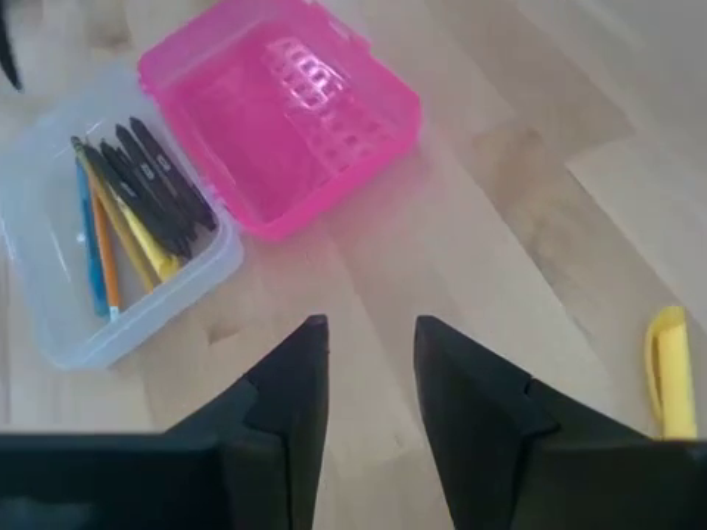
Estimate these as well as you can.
Q: If the bright pink dotted hinged lid at (x=287, y=109) and the short yellow marker at (x=667, y=370) were swept leftward together in the camera's view, which of the short yellow marker at (x=667, y=370) or the bright pink dotted hinged lid at (x=287, y=109) would be at the back, liable to be bumped from behind?
A: The short yellow marker
Q: If this image were projected onto a thin translucent screen, which side of the bright pink dotted hinged lid at (x=287, y=109) would the short yellow marker at (x=667, y=370) seem to be on, right or left, to someone standing beside the projector?
A: Right
Q: First claim: the bright pink dotted hinged lid at (x=287, y=109) is nearer the camera than the short yellow marker at (x=667, y=370). Second claim: the short yellow marker at (x=667, y=370) is nearer the camera than the bright pink dotted hinged lid at (x=287, y=109). Which is true, the first claim or the second claim?
A: The second claim
Q: If the gripper traveled in a straight line from the camera to each object, which trip would be longer, the short yellow marker at (x=667, y=370) or the bright pink dotted hinged lid at (x=287, y=109)?
A: The bright pink dotted hinged lid
